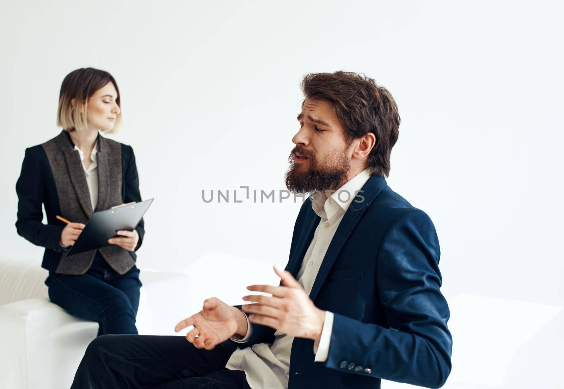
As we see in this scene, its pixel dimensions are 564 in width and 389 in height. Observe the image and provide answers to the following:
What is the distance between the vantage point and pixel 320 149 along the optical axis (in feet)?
5.36

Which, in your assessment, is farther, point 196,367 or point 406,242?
point 196,367

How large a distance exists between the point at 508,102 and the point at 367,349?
2.63 meters

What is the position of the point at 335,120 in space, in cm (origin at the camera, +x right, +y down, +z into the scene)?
(17, -23, 163)

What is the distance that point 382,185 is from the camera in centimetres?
154

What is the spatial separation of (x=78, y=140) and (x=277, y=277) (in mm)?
2057

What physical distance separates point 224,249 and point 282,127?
113cm

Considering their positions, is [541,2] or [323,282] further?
[541,2]

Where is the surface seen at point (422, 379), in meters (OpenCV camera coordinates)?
(0.32, 0.42, 1.18)

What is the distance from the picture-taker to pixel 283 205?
13.9 ft

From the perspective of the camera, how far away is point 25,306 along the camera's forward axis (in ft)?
7.05

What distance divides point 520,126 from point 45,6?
12.7 feet

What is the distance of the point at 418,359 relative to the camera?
1.16 meters

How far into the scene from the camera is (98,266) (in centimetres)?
239

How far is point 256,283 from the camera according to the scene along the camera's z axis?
4266mm

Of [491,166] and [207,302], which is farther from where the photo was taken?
[491,166]

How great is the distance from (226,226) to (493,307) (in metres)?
2.13

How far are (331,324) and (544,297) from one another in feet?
8.57

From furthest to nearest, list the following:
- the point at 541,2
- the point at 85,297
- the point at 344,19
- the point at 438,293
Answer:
the point at 344,19
the point at 541,2
the point at 85,297
the point at 438,293

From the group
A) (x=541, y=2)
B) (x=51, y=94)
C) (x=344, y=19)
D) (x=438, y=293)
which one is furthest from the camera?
(x=51, y=94)

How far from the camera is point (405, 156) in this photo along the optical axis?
143 inches

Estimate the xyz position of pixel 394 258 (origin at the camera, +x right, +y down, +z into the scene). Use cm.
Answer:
(28, 16, 129)

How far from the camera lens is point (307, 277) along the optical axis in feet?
5.05
